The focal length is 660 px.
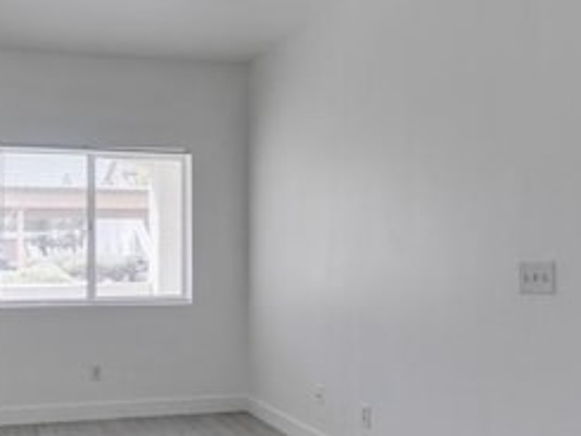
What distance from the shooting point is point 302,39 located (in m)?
4.66

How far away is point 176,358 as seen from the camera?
16.9 feet

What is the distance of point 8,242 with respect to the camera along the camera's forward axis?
467 cm

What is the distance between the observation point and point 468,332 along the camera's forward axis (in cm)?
322

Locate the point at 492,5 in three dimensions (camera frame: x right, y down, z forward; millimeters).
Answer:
(817, -911, 3161)

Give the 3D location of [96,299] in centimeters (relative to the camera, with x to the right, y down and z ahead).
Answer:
(-153, 64, 492)

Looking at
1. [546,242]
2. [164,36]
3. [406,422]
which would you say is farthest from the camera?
[164,36]

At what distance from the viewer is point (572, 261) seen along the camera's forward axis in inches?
109

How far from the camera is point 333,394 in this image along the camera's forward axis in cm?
420

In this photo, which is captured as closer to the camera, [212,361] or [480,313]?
[480,313]

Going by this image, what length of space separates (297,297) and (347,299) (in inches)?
24.9

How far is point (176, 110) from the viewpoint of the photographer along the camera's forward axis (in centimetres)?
523

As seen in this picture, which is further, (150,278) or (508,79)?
(150,278)

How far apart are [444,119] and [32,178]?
300 cm

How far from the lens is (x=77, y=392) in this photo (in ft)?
15.6

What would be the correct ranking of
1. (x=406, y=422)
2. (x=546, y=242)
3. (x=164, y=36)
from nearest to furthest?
(x=546, y=242)
(x=406, y=422)
(x=164, y=36)

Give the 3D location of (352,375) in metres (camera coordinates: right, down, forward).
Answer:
(0.32, 0.93, 4.03)

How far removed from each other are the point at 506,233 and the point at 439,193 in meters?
0.44

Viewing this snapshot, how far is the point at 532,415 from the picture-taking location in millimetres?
2884

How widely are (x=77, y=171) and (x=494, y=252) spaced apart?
3135mm

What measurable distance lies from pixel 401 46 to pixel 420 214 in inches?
35.4

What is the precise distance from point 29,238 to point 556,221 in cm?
354
